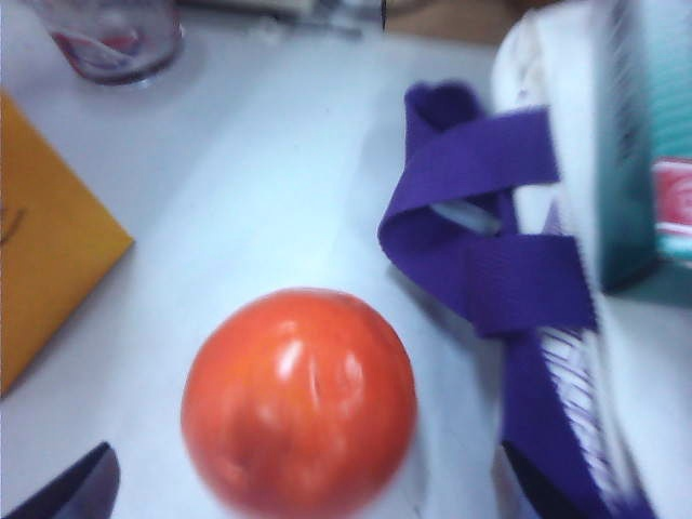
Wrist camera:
The yellow paper bag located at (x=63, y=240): left or right of the hand?
Left.
Depth reading at the yellow paper bag? Answer in centimetres.
Around 20.6 centimetres.
